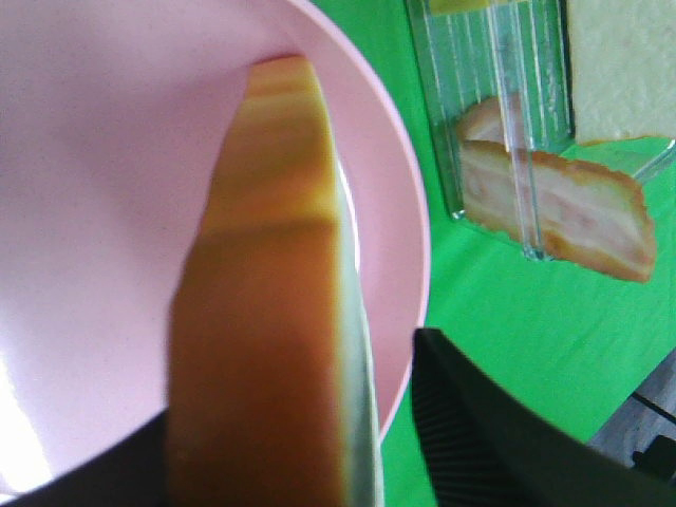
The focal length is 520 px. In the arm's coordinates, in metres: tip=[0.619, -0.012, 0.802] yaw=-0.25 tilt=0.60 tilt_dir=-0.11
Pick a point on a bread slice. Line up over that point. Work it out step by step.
Bread slice: at (623, 57)
Going straight down, the gripper lands at: (216, 274)
Error right in the image ≈ 0.196 m
Error up in the image ≈ 0.077 m
Image right, in the arm's axes = (cos(yaw), sin(yaw)) = (cos(-0.25), sin(-0.25)) = (0.969, -0.247)
Image up, in the arm's axes = (-sin(yaw), cos(yaw)) = (0.247, 0.969)
Move = error right × image right + error up × image up = 0.196 × (0.969, -0.247) + 0.077 × (0.247, 0.969) = (0.209, 0.026) m
New position = tip + move = (0.619, -0.012) + (0.209, 0.026) = (0.828, 0.014) m
Distance to move = √(0.209² + 0.026²) = 0.211 m
Lined up to begin with (within 0.02 m)? 0.211 ≥ 0.02, so no
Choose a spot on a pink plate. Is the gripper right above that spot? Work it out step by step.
Pink plate: at (120, 97)
Going straight down, the gripper lands at: (216, 274)
Error right in the image ≈ -0.026 m
Error up in the image ≈ 0.057 m
Image right, in the arm's axes = (cos(yaw), sin(yaw)) = (cos(-0.25), sin(-0.25)) = (0.969, -0.247)
Image up, in the arm's axes = (-sin(yaw), cos(yaw)) = (0.247, 0.969)
Move = error right × image right + error up × image up = -0.026 × (0.969, -0.247) + 0.057 × (0.247, 0.969) = (-0.011, 0.062) m
New position = tip + move = (0.619, -0.012) + (-0.011, 0.062) = (0.608, 0.050) m
Distance to move = √((-0.011)² + 0.062²) = 0.063 m
Lined up (within 0.02 m)? 0.063 ≥ 0.02, so no
